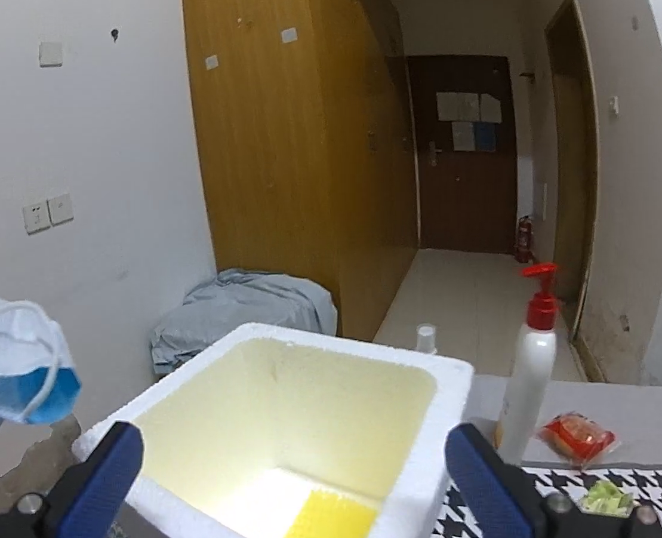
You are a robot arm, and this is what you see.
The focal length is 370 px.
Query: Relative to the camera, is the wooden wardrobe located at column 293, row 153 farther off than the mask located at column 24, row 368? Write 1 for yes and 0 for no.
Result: 1
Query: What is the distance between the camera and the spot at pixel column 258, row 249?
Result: approximately 5.1 feet
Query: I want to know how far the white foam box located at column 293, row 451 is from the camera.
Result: approximately 1.0 feet
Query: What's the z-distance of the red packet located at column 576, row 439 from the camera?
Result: approximately 1.0 feet
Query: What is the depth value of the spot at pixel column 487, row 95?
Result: approximately 10.3 feet
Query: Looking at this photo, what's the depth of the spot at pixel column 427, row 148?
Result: approximately 11.6 feet
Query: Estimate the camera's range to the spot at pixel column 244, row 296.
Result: approximately 4.6 feet
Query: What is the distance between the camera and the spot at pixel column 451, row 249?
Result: approximately 12.4 feet
